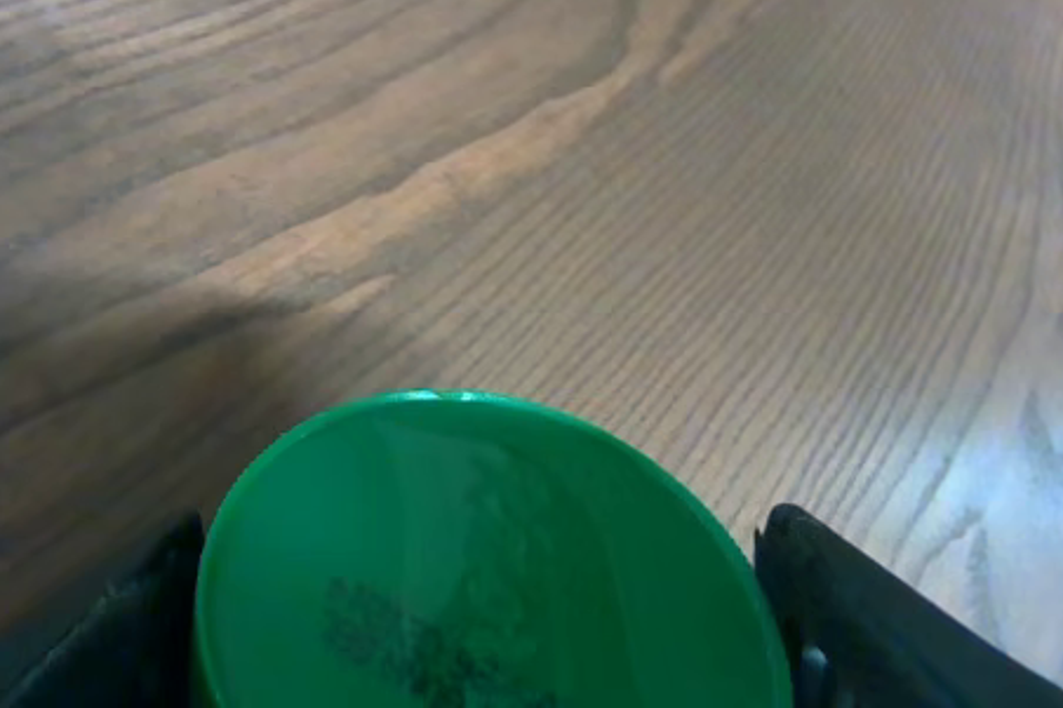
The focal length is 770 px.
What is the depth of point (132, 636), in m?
0.075
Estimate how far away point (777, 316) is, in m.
0.250
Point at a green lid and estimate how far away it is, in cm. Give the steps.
Position in the image: (464, 558)
Opposite edges: (205, 549), (737, 549)
Span in the image = 737 - 205 = 532 px
Real span ~ 6.3 cm
Distance from the camera = focal length * real span / span in the image = 770 * 6.3 / 532 = 9.1 cm
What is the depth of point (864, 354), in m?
0.261
